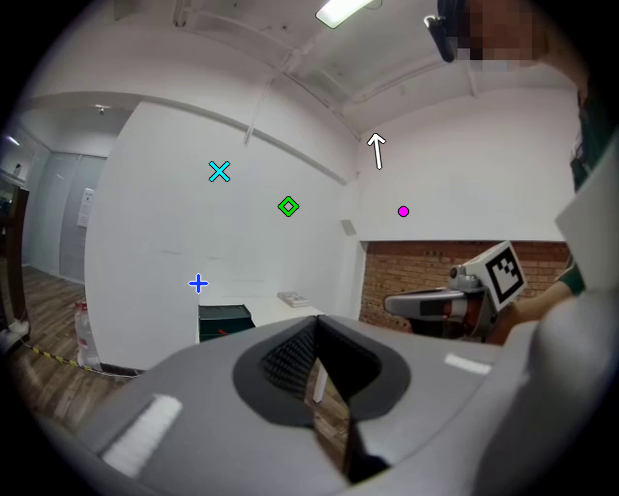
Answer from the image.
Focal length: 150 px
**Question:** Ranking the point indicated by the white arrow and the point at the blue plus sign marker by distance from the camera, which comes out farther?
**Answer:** The point indicated by the white arrow

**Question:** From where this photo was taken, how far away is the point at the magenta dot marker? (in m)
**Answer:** 1.31 m

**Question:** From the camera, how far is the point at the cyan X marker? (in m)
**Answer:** 0.88 m

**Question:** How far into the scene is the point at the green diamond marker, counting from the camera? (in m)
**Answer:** 1.25 m

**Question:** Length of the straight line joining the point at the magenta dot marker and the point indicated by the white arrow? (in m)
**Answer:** 1.26 m

